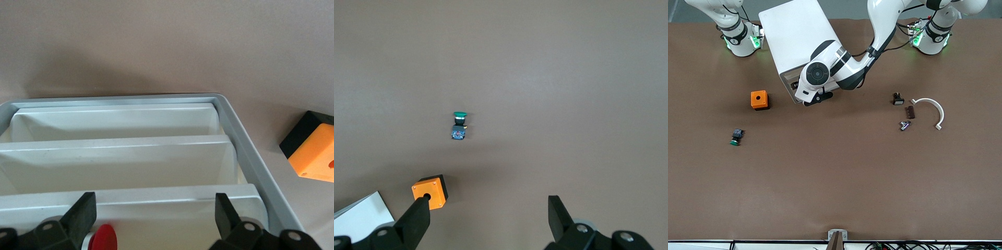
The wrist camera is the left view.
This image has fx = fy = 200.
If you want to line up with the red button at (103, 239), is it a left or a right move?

Left.

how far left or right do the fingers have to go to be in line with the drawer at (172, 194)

0.5 inches right.

